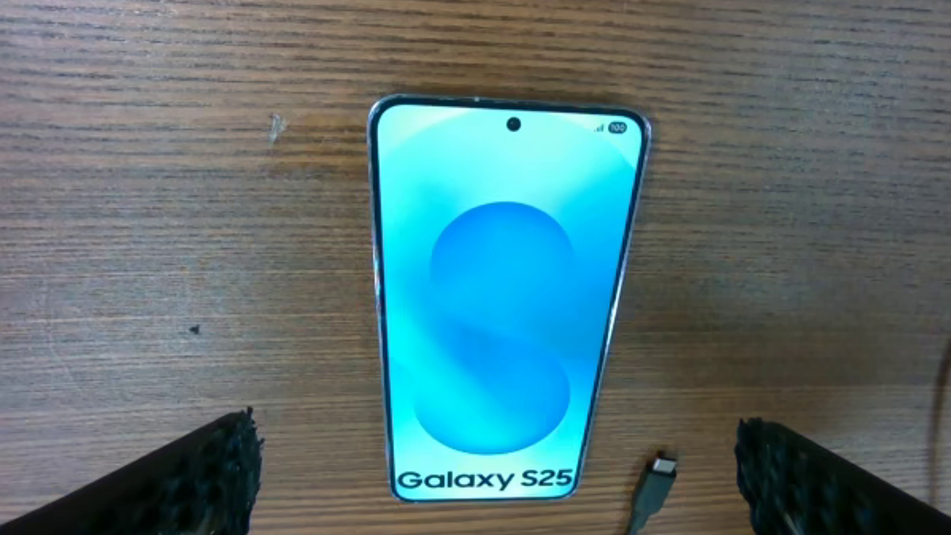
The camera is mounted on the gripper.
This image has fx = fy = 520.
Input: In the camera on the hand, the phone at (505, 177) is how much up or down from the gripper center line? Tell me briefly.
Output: A correction of 34 mm up.
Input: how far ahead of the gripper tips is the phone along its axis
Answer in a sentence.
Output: I'd say 58 mm.
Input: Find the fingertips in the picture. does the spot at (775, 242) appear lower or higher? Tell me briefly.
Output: The spot at (775, 242) is higher in the picture.
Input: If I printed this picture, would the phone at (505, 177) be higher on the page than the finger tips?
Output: Yes.
